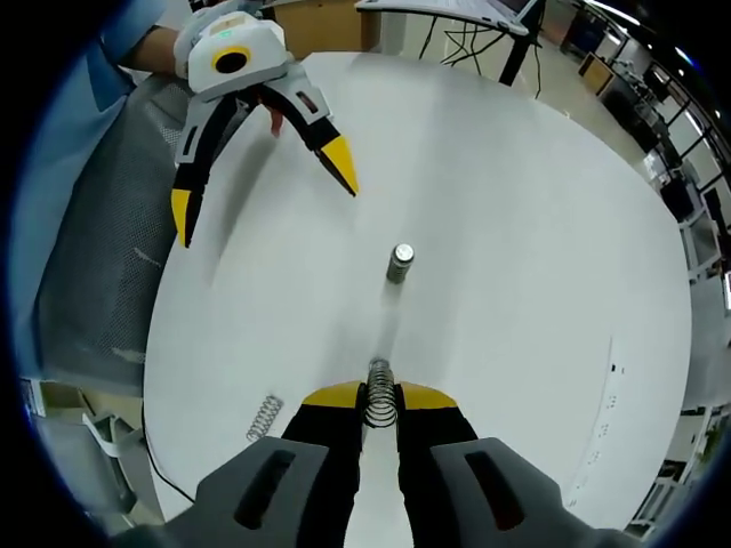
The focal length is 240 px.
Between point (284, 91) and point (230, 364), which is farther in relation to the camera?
point (230, 364)

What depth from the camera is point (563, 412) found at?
17.5cm

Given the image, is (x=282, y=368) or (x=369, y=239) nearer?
(x=282, y=368)

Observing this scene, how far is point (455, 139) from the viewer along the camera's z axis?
25.3 cm

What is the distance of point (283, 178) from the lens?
233mm

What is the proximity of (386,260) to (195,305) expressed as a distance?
200mm

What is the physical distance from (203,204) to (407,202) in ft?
0.777

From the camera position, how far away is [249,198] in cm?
22.8

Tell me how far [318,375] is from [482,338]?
14.6 cm

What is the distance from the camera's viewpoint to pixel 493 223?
0.225 metres

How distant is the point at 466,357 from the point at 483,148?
24.7cm

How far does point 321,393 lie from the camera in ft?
0.313

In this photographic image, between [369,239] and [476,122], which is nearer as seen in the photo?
[369,239]

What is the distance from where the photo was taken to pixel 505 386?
7.31 inches

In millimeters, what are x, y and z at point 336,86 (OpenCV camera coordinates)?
(-60, -296, 281)

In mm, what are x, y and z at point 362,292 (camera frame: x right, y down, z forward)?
(-11, 12, 205)

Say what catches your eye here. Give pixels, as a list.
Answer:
- spring [382,408]

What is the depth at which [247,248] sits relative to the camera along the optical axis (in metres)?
0.213
